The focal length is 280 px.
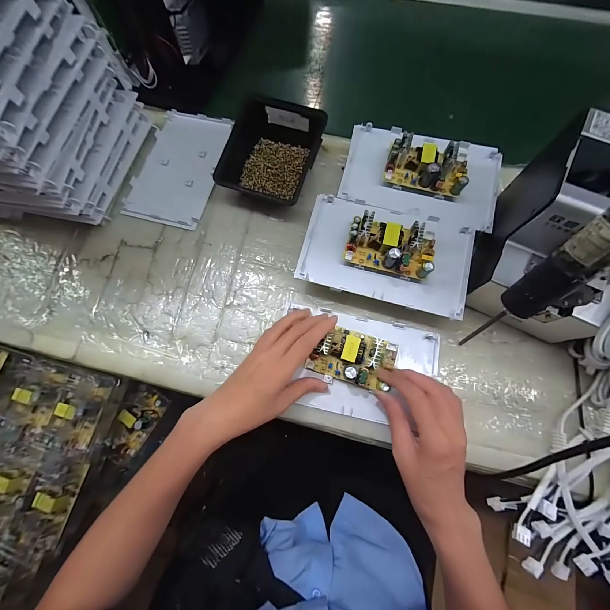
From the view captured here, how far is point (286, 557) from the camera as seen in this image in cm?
36.3

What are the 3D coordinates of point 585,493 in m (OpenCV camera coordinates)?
(0.303, 0.204, 0.303)

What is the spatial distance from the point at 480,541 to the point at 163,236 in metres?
0.514

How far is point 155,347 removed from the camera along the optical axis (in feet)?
1.172

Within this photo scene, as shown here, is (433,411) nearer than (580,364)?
Yes

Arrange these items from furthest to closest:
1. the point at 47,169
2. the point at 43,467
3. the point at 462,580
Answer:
the point at 43,467 → the point at 47,169 → the point at 462,580

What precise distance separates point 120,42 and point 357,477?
892 millimetres

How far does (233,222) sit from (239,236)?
0.025 metres

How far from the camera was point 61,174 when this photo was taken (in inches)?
12.82

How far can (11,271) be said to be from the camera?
397 mm

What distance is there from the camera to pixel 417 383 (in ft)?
0.968

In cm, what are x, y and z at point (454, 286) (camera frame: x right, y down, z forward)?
(17.5, -2.2, 32.9)

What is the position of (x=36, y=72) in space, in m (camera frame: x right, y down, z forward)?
(-0.270, -0.233, 0.281)

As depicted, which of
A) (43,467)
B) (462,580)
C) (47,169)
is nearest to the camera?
(462,580)

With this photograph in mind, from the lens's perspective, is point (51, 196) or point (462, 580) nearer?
point (462, 580)

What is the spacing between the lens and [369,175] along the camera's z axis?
37.1 cm

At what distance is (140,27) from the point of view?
42.5 centimetres

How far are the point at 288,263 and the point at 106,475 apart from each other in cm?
41.3

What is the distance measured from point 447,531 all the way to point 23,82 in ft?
1.924

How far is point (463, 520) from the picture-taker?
26.1 centimetres

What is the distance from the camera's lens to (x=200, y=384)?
1.123 feet

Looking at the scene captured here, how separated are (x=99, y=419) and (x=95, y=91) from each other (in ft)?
1.426

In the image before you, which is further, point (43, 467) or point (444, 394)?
point (43, 467)
